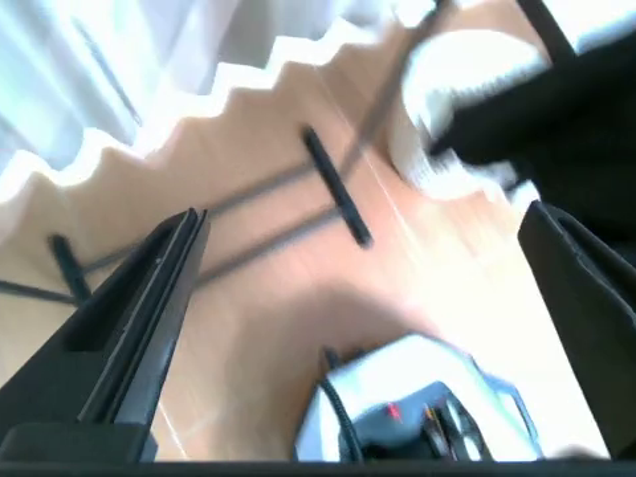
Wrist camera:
distant one of the spot at (x=117, y=223), the spot at (x=345, y=64): The spot at (x=345, y=64).
direct distance the spot at (x=270, y=282)–the spot at (x=387, y=115): 2 ft.
far object the spot at (x=48, y=236) vs the spot at (x=387, y=115): The spot at (x=387, y=115).
the spot at (x=345, y=64) → the spot at (x=232, y=416) length: 4 ft.
depth of the spot at (x=240, y=131): 4 ft.
the spot at (x=232, y=416) observed depth: 4 ft.
the spot at (x=48, y=236) ↔ the spot at (x=240, y=131) distance: 2 ft.
the spot at (x=270, y=282) observed depth: 4 ft.
